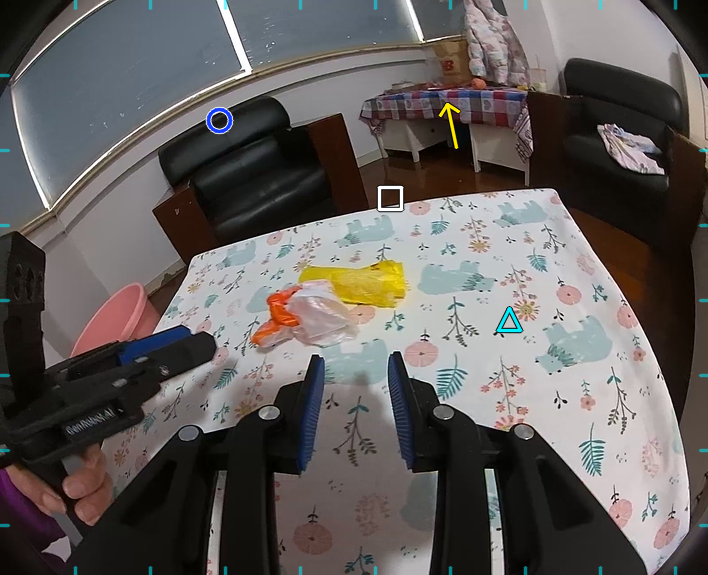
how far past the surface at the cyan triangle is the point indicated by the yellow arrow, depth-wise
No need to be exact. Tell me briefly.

1.06m.

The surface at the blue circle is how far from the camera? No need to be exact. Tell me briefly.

The depth is 1.22m.

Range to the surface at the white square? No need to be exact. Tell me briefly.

It's 1.48m away.

